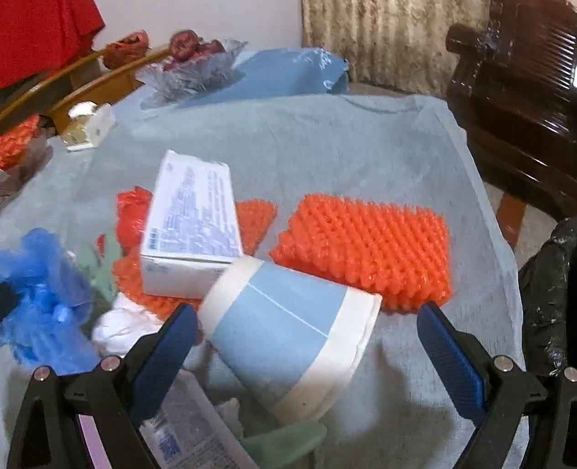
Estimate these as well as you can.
Along the viewing direction, how far away is point <234, 274>?
[A] 44 centimeters [B] 24 centimeters [C] 7 centimeters [D] 13 centimeters
Answer: [D]
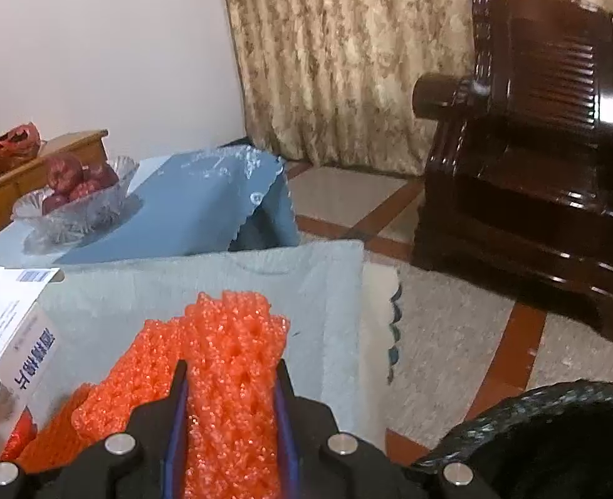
Along the viewing direction, how far away is point <452, 351>?
[A] 95 centimeters [B] 162 centimeters [C] 277 centimeters
Answer: [A]
